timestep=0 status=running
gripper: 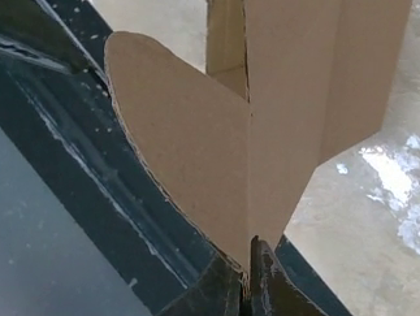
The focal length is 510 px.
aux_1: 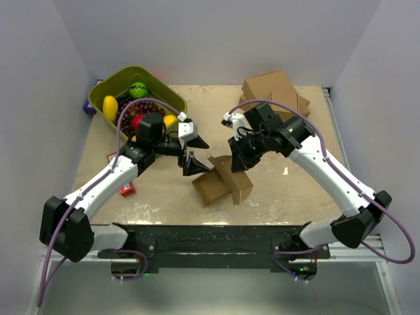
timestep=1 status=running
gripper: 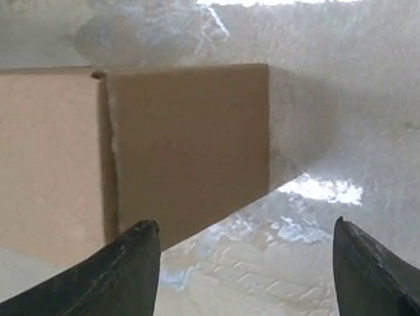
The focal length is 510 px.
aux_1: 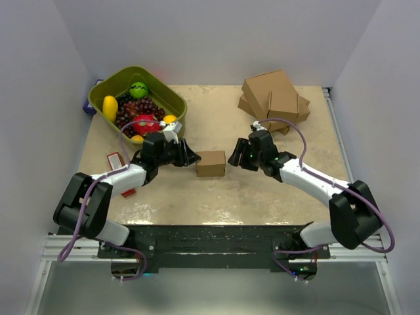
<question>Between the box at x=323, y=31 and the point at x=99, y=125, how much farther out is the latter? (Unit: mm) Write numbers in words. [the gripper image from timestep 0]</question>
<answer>two hundred fifty-one millimetres</answer>
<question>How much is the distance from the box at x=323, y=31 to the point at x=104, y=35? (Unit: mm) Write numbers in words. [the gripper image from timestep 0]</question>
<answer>two hundred sixty-nine millimetres</answer>
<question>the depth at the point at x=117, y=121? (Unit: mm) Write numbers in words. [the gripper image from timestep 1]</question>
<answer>one hundred fifty-one millimetres</answer>
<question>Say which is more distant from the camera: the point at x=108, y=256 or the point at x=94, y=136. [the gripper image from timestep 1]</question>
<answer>the point at x=94, y=136</answer>
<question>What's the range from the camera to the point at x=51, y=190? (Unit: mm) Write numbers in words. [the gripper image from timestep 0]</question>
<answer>four hundred eighty millimetres</answer>
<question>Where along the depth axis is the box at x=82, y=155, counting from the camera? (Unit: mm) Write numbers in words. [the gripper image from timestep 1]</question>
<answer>one hundred fifty-two millimetres</answer>
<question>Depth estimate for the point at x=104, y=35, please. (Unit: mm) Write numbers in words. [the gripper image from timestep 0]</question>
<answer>four hundred twenty-five millimetres</answer>
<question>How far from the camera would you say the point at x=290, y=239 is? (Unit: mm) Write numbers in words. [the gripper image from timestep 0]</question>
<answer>four hundred three millimetres</answer>
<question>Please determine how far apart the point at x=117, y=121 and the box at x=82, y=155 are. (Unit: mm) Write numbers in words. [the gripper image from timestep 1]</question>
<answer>fourteen millimetres</answer>
